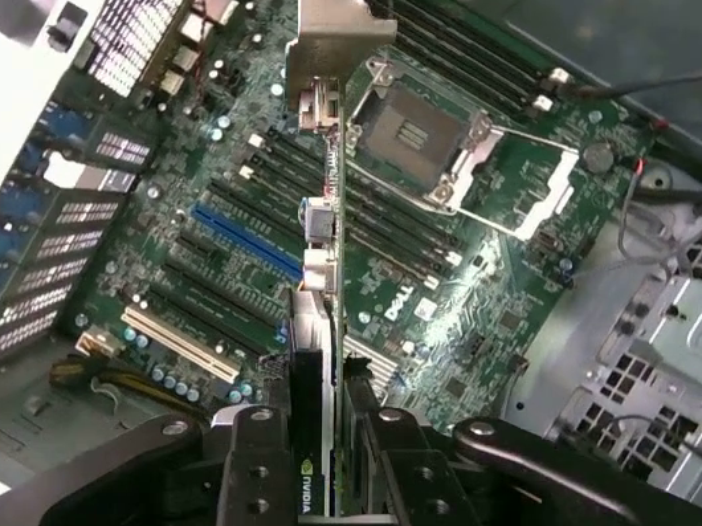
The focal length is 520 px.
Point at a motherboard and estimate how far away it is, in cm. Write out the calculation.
Position in the image: (486, 183)
Edges: (143, 103), (538, 330)
Apparent size = sqrt((538 - 143)**2 + (330 - 103)**2) = 456 px
Real size ~ 30.8 cm
Distance = focal length * real size / apparent size = 520 * 30.8 / 456 = 35.1 cm
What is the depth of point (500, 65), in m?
0.346
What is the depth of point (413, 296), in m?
0.355
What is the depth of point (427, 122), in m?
0.349
